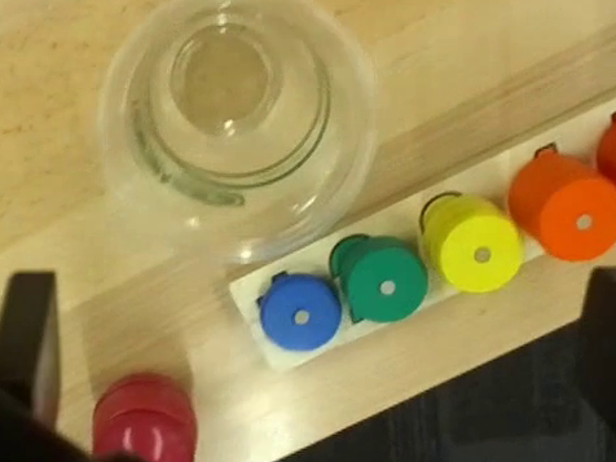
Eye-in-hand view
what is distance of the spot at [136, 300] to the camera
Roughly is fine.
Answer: 18in
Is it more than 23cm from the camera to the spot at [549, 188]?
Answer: yep
